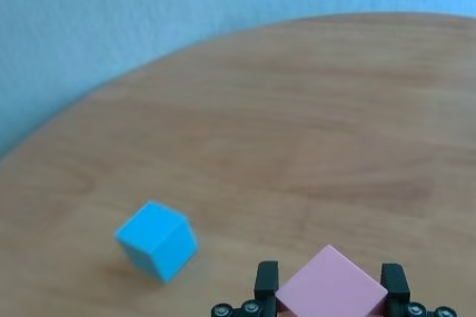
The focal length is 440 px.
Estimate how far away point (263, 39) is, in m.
0.488
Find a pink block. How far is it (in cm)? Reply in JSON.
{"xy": [331, 301], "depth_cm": 16.0}
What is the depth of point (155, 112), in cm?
40.1
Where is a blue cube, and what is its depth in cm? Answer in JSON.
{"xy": [158, 240], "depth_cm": 24.4}
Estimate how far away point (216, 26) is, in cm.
51.6
